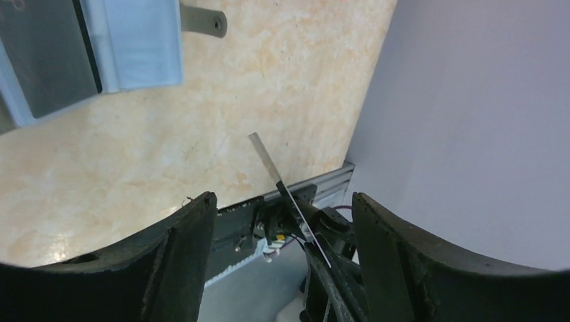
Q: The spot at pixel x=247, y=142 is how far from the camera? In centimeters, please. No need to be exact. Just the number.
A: 42
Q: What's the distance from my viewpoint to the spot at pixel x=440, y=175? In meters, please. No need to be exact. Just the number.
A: 0.71
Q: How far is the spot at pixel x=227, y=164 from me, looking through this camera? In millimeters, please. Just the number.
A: 408
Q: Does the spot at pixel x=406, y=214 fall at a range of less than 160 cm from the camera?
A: Yes
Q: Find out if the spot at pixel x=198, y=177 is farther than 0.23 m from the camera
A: Yes
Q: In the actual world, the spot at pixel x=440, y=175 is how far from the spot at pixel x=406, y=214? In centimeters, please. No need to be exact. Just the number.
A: 13
